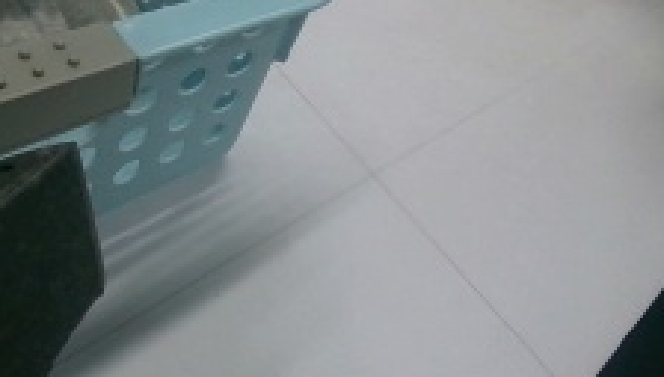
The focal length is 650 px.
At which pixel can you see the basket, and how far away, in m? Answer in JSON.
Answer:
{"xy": [238, 4], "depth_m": 0.142}

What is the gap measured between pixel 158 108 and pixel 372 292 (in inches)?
3.56

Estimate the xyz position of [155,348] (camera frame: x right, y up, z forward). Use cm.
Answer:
(-4.8, -4.4, 17.7)

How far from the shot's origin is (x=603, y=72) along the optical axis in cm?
33.5

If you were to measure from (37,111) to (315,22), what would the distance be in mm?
178

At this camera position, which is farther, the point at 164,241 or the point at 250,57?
the point at 164,241

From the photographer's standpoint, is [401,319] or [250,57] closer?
[250,57]

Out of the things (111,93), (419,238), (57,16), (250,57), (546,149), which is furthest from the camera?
(546,149)

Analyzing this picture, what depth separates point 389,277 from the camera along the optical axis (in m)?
0.216

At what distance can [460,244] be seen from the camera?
234 millimetres

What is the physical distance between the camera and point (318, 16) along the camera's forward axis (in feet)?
0.923

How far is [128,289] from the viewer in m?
0.184

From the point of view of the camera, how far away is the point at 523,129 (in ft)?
0.932

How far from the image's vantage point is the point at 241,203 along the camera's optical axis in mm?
213

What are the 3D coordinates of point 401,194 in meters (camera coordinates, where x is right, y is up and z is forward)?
(0.026, -0.002, 0.239)

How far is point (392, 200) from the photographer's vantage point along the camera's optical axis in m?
0.236

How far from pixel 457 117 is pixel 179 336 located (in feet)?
0.499

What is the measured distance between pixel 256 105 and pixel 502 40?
0.470 feet
